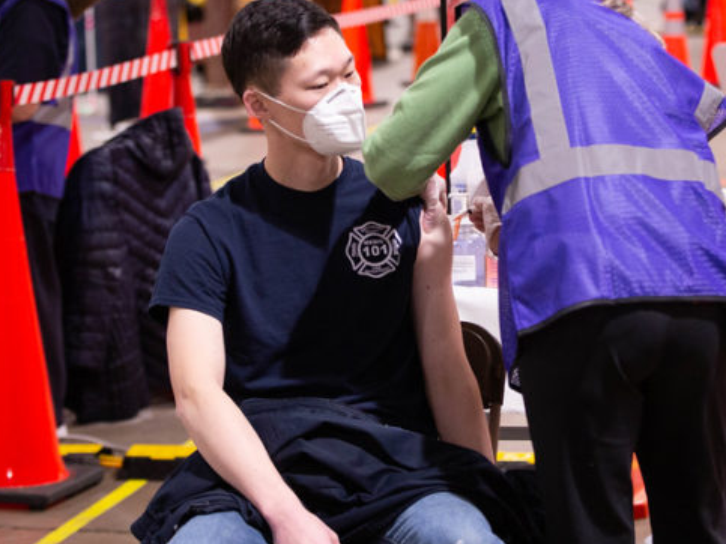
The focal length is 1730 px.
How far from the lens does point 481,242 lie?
4.44 m

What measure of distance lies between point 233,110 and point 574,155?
12.6m

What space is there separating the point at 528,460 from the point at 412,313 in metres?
2.16

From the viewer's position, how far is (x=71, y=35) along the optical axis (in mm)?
5784

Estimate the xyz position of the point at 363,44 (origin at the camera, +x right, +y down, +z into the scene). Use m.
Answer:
(0.00, -1.59, 12.00)

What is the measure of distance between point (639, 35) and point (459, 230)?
1603mm

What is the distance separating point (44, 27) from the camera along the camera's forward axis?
18.4 feet

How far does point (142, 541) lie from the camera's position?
3.00 meters

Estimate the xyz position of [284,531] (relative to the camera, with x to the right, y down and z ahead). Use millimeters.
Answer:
(-125, 415, 2785)

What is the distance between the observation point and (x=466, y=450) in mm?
3040

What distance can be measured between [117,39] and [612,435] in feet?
34.4

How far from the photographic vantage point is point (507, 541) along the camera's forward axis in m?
2.95

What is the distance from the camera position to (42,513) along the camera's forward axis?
5.17 m

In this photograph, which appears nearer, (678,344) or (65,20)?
(678,344)

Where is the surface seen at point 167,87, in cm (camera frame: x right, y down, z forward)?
(-78, -73, 687)

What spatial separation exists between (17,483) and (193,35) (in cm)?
1317

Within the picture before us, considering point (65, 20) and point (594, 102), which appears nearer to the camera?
point (594, 102)

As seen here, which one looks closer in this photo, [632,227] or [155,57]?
[632,227]

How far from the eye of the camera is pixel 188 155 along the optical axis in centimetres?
609

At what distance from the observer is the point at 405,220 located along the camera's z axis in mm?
3156

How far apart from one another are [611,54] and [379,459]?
796 mm
